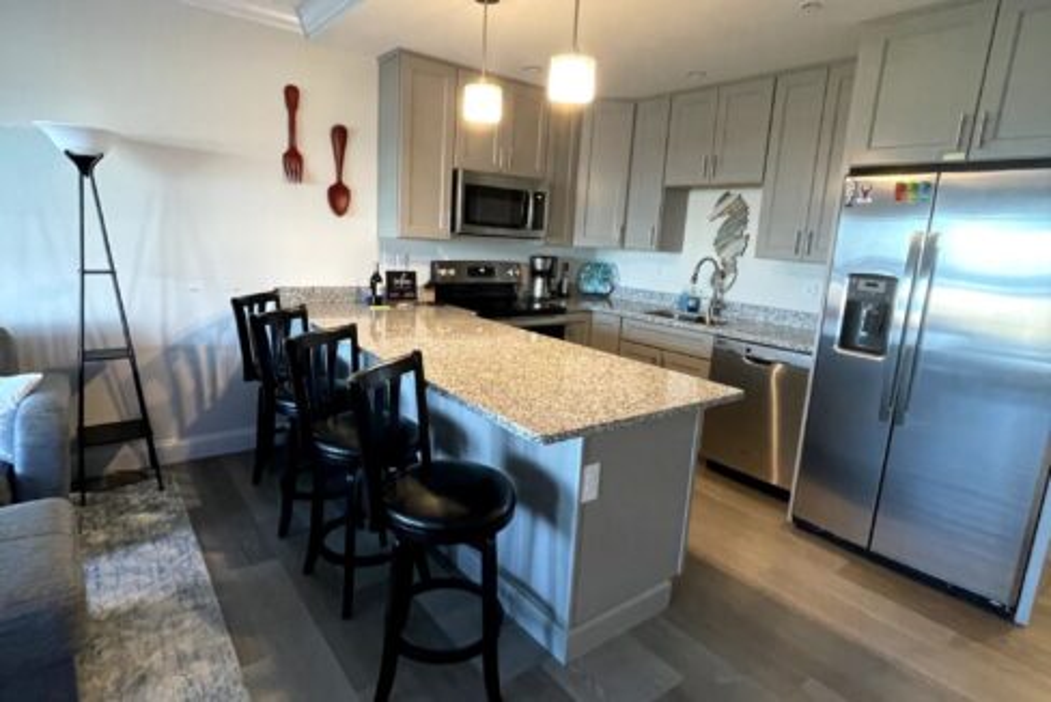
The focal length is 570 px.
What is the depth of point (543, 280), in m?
4.61
